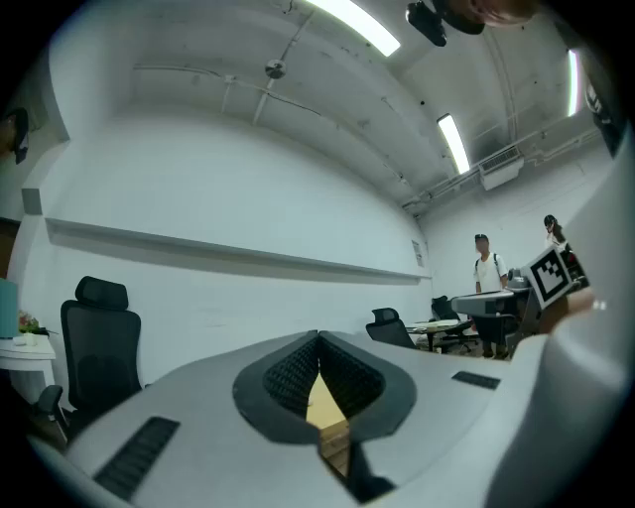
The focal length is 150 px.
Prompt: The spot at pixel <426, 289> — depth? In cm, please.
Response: Estimated at 267.1 centimeters.

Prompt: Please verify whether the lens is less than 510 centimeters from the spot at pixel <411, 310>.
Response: Yes

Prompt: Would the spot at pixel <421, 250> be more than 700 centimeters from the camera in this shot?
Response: No

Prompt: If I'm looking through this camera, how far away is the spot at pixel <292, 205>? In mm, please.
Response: The camera is 1275 millimeters from the spot at pixel <292, 205>.

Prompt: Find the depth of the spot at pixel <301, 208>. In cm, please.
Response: Its depth is about 132.3 centimeters.

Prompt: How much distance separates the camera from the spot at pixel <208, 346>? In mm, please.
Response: The depth is 736 millimeters.

